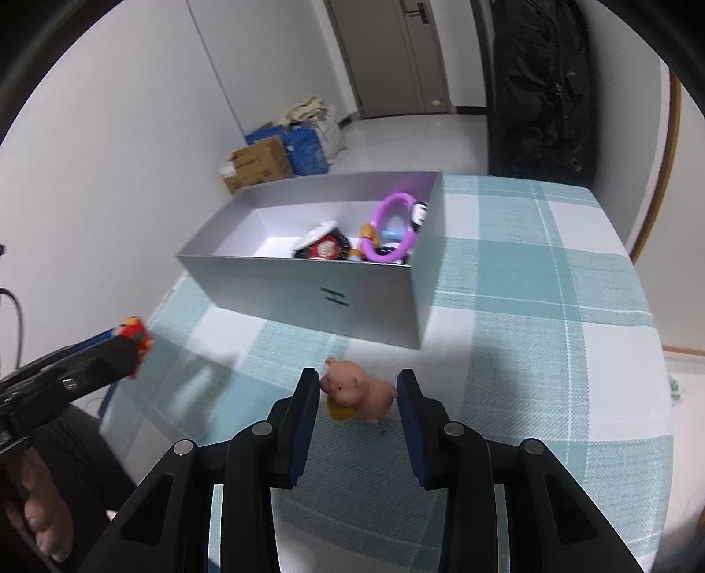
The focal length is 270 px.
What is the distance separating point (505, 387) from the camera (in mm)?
121

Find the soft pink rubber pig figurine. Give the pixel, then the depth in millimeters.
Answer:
[359,389], 110 millimeters

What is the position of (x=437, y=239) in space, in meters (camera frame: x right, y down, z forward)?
(0.047, -0.040, 0.154)

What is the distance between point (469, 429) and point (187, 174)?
1.23 m

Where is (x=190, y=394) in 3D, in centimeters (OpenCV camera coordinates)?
(-12.4, 6.5, 16.4)

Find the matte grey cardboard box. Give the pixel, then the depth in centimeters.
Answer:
[308,287], 13.8 centimeters

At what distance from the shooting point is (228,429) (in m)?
0.14

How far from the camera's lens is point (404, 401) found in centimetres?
9.9

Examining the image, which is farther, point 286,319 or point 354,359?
point 286,319

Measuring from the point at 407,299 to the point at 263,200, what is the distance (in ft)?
0.60

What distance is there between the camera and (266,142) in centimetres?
94.0

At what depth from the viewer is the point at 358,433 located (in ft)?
0.42

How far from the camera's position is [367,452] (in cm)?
11.9

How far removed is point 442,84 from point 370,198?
7.683 feet

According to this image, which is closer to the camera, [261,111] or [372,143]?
[261,111]

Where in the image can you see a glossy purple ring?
(391,220)

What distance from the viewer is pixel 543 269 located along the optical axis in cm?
16.0

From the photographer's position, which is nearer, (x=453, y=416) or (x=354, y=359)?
(x=453, y=416)

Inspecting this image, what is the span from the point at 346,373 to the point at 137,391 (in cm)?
21.2

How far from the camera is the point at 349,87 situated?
1.83 m
